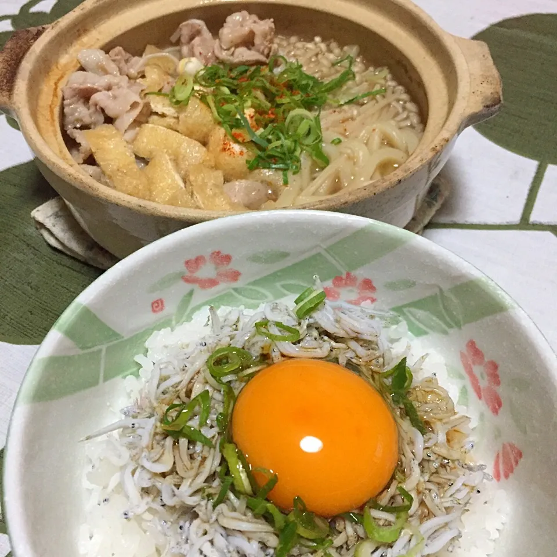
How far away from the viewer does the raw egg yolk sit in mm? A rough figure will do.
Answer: 229 mm.
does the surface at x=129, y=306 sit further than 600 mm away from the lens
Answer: No.
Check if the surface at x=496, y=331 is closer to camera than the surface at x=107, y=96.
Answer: Yes.
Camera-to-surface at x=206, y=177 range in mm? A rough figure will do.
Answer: 303 mm.
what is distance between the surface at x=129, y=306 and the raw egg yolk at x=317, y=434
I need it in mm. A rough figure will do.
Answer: 72 mm.
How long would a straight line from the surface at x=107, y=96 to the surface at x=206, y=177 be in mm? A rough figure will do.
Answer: 58 mm.
